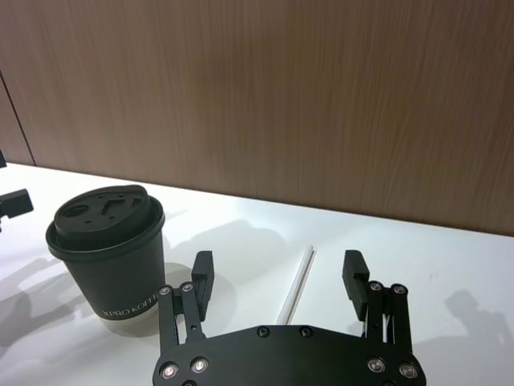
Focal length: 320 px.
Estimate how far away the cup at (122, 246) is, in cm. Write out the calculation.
Actual span ≈ 8.5 cm
Endpoints: (75, 282), (164, 216)
Span in the image = √((164 - 75)² + (282 - 216)²) = 111 px
Distance from the camera = focal length × actual span / span in the image = 320 × 8.5 / 111 = 24.5 cm
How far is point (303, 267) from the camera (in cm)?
34.4
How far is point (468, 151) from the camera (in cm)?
34.9
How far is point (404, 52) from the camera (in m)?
0.325
